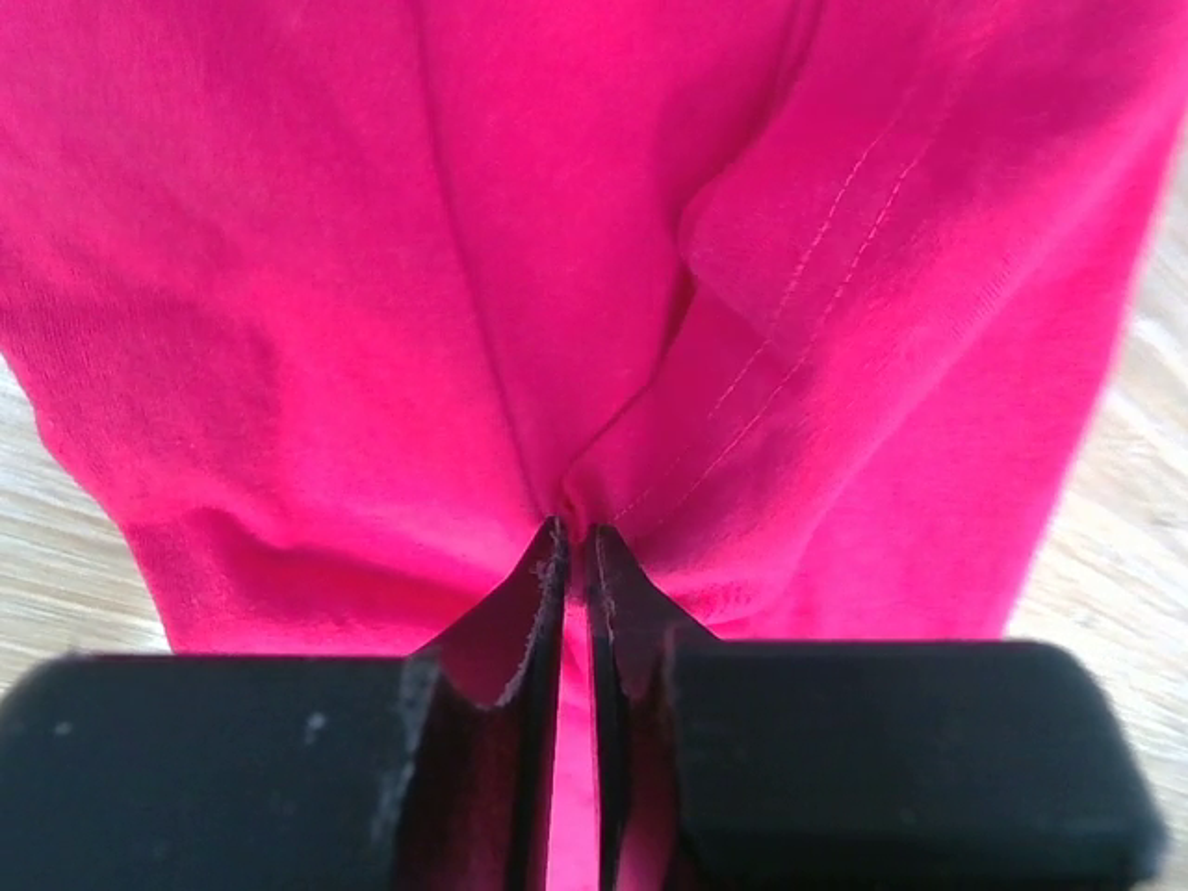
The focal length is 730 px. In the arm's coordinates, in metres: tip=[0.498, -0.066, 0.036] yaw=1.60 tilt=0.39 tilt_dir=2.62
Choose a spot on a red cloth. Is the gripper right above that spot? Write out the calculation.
Red cloth: pixel (381, 283)
Going straight down, the gripper lands at: (570, 512)
Gap right in the image ~ -0.032 m
Gap up in the image ~ 0.053 m
Image right, in the arm's axes = (cos(yaw), sin(yaw)) = (cos(1.60), sin(1.60)) = (-0.029, 1.000)
Image up, in the arm's axes = (-sin(yaw), cos(yaw)) = (-1.000, -0.029)
Move = gap right * image right + gap up * image up = -0.032 * (-0.029, 1.000) + 0.053 * (-1.000, -0.029) = (-0.052, -0.034) m
New position = tip + move = (0.498, -0.066) + (-0.052, -0.034) = (0.446, -0.100) m
Distance to move = sqrt((-0.052)**2 + (-0.034)**2) = 0.062 m
Lined up (within 0.02 m)? 0.062 >= 0.02, so no
